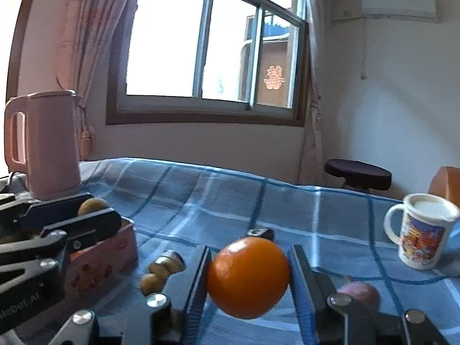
Q: Would the orange at (248, 277) make it through a 2 centimeters-wide passage?
A: no
Q: What's the camera's distance to the orange at (248, 277) (cm)? Roughly is fine.
A: Looks like 10 centimeters.
Q: From where this photo was taken, how far away is the blue plaid tablecloth at (441, 323) (cm)? Roughly is fine.
A: That's 20 centimeters.
